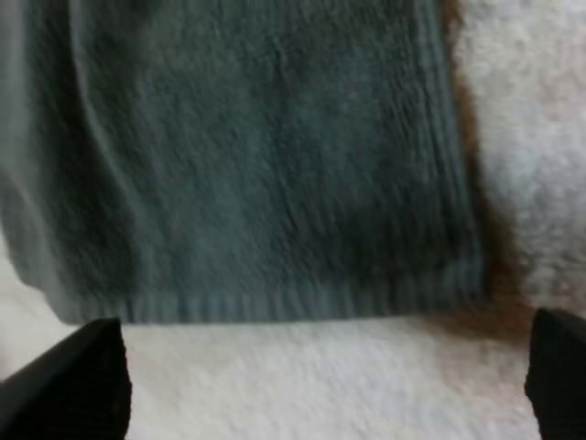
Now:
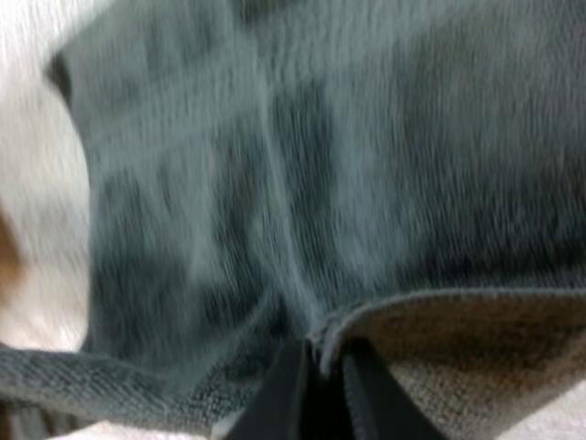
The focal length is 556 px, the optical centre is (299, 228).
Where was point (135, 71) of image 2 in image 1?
out of view
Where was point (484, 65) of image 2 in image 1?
out of view
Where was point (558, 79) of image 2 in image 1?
out of view
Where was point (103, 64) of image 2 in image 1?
out of view
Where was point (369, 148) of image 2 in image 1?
out of view
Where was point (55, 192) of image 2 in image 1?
out of view
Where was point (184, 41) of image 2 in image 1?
out of view
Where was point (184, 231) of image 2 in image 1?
out of view
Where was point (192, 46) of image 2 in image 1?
out of view
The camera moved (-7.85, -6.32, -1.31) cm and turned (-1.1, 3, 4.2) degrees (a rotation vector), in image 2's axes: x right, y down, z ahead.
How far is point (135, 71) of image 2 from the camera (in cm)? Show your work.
Same point in image 1: out of view, so can't triangulate
Estimated depth ≈ 18.9 cm
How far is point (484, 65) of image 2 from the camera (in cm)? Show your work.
Same point in image 1: out of view, so can't triangulate
Estimated depth ≈ 12.3 cm
